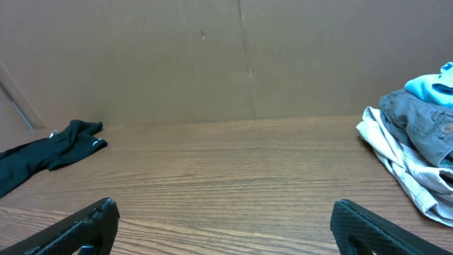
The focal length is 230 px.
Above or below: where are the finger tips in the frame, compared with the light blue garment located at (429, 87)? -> below
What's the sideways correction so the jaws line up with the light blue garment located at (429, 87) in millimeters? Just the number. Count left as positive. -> -318
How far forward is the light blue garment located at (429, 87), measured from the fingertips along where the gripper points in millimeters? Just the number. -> 278
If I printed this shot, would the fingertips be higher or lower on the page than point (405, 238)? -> higher
